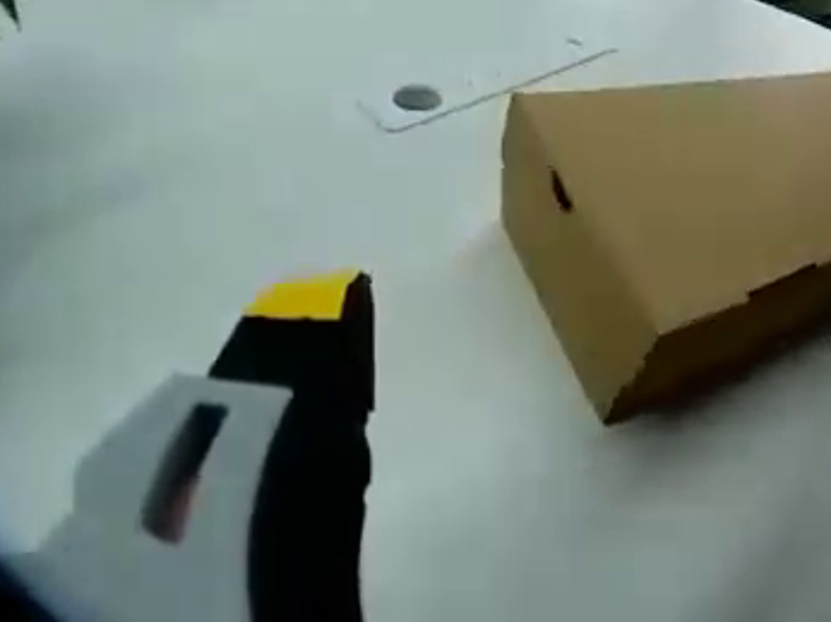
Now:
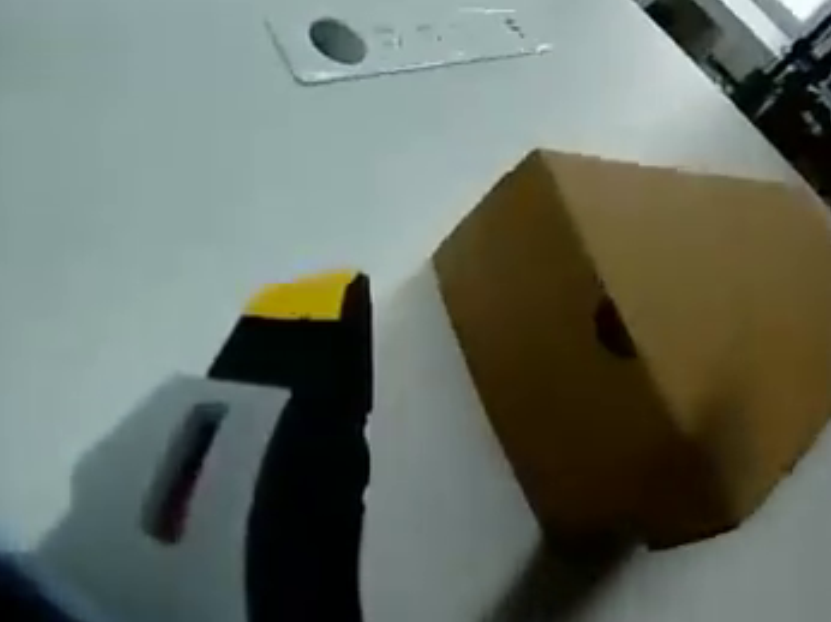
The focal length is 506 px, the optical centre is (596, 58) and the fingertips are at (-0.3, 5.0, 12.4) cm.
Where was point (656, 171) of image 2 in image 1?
[648, 90]
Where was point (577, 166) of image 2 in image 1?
[558, 96]
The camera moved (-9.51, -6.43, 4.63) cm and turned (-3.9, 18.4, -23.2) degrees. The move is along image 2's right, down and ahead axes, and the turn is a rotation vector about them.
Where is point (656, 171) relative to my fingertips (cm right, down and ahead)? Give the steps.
Same point in image 1: (648, 90)
Lens distortion: small
Corrected for the turn = (648, 90) rotated by (3.9, -18.4, 23.2) degrees = (478, 42)
Shift in x = 478 - 656 = -178 px
Pixels from centre = 478 - 596 = -118 px
Depth = (focal length × move right - pixels from centre × move ahead) / shift = (506 × (-9.51) - (-118) × 4.63) / (-178) = (-4812.06 - (-546.34)) / (-178) = -4265.72 / (-178) = 24.0 cm
Right of the camera ≈ 2.9 cm
Down from the camera ≈ 5.5 cm
From the fingertips = (right, down, depth) - fingertips = (2.9, 5.5, 24.0) - (-0.3, 5.0, 12.4) = (3.2, 0.5, 11.6) cm
Would the fingertips close on that exact spot? no
